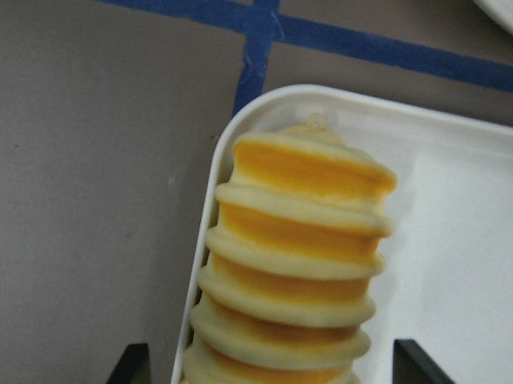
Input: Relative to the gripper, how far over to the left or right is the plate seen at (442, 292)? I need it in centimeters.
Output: Right: 7.6 centimeters.
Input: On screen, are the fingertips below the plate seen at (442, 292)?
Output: Yes.
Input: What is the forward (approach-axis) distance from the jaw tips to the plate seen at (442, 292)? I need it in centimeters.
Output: 1.5 centimeters.
